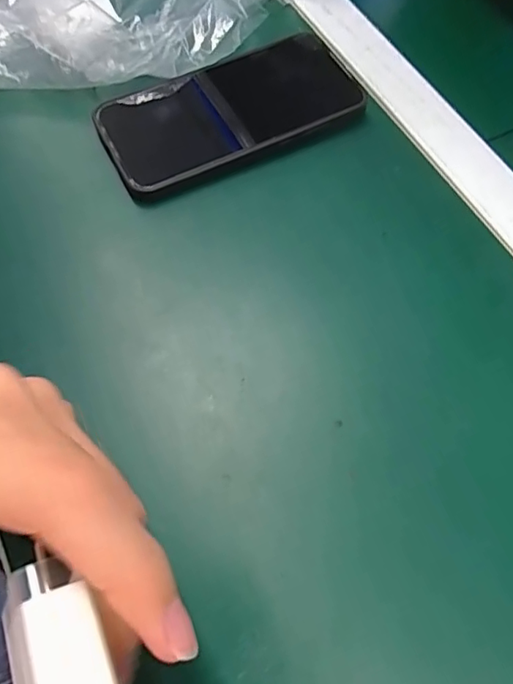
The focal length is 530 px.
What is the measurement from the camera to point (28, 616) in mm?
130

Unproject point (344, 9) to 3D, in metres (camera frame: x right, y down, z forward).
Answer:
(0.067, -0.252, 0.386)

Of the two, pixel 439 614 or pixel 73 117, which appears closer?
pixel 73 117

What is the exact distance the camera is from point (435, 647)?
14.56 inches

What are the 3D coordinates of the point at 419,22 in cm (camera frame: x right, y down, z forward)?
(47.1, -92.5, 146.8)

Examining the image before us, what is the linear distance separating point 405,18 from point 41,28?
150.8cm

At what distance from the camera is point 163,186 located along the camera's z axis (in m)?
0.306

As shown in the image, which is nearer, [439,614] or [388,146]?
[388,146]

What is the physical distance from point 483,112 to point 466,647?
149.5 cm

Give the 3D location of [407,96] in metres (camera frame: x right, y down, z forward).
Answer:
(0.103, -0.169, 0.352)

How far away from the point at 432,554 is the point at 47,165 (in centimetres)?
38.7

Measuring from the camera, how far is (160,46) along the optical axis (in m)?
0.344

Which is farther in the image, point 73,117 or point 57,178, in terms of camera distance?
point 57,178

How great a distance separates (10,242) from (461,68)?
1411 millimetres

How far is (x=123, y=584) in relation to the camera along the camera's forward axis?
128 millimetres

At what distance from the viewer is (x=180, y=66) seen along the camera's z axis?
342mm

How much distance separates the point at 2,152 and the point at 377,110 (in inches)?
10.12

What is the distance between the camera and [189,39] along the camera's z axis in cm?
35.5

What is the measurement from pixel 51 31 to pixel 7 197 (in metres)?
0.122

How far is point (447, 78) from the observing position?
1441 mm

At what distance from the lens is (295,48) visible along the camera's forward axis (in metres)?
0.344
